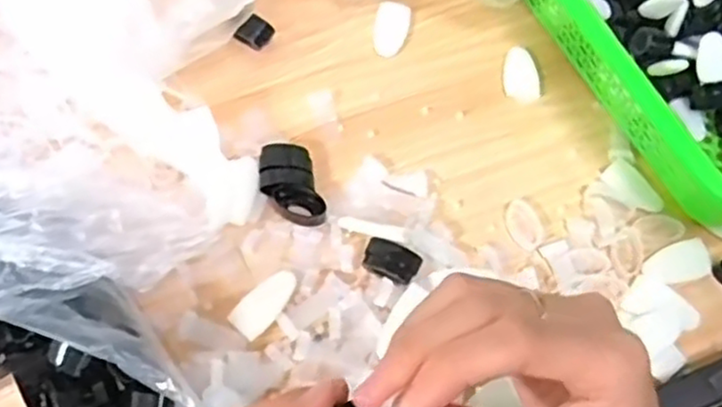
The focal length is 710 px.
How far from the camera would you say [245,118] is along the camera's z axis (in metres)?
0.488

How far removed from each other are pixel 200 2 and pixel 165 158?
9.7 centimetres

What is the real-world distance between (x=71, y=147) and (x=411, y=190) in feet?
0.717

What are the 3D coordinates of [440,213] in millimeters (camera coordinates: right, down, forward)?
(51, 6, 461)

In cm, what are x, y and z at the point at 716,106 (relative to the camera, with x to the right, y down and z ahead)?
(24.7, -6.8, 49.0)

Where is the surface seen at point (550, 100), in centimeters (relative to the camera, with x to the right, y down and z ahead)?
(13.6, -7.4, 50.5)

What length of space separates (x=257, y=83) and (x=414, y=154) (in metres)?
0.124

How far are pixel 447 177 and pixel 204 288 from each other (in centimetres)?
17.3

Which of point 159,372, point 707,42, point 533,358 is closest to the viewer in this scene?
point 533,358

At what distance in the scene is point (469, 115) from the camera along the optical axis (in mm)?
500

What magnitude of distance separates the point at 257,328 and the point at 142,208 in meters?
0.098

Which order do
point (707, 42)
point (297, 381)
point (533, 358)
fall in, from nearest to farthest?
point (533, 358) < point (297, 381) < point (707, 42)

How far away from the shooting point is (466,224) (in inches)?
18.21

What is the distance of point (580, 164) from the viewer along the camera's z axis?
1.575 feet

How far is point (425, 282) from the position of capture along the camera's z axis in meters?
0.418

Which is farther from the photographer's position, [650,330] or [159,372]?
[650,330]

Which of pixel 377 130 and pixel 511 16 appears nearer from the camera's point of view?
pixel 377 130

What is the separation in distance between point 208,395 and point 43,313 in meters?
0.095

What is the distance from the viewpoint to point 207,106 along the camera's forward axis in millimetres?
488

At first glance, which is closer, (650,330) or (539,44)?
(650,330)

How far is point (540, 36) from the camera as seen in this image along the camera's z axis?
0.536 m

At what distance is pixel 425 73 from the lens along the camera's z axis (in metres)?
0.520

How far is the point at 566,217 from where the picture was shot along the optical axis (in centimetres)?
46.6
